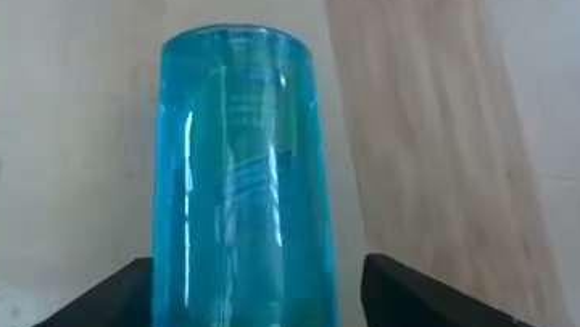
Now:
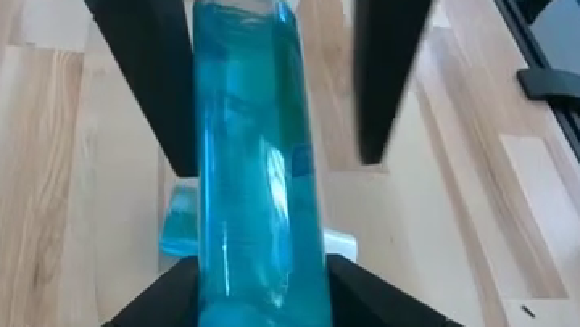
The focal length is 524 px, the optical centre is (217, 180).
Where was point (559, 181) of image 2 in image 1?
out of view
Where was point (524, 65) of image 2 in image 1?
out of view
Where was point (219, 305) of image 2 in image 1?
moved
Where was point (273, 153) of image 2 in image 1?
moved
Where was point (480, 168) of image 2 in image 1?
out of view
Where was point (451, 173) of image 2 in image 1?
out of view
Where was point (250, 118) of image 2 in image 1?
moved
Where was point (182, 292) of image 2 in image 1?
on the gripper
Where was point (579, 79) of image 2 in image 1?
out of view
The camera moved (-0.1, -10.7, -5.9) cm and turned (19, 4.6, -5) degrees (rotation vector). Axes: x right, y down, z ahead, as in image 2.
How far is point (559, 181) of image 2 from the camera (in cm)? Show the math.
Match in image 1: out of view, so can't triangulate
Depth ≈ 32.6 cm
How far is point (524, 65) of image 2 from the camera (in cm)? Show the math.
Match in image 1: out of view, so can't triangulate
Depth ≈ 38.6 cm
